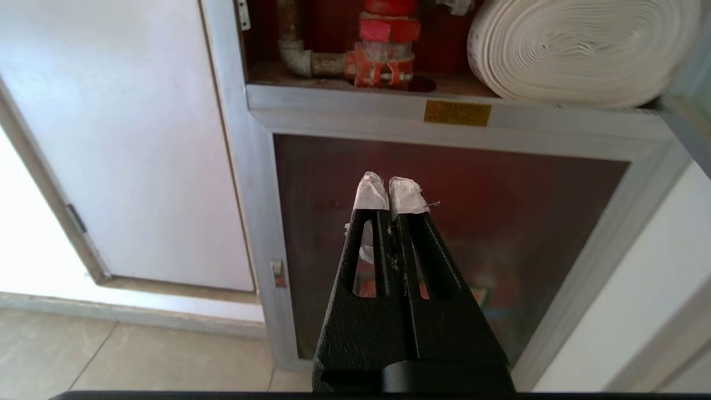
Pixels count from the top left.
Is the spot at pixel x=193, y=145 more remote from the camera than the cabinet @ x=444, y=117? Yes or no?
Yes

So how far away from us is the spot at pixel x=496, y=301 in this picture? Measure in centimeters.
75.6

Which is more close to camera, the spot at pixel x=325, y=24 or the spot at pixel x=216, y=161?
spot at pixel x=325, y=24

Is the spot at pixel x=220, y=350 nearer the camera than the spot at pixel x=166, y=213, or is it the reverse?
spot at pixel x=166, y=213

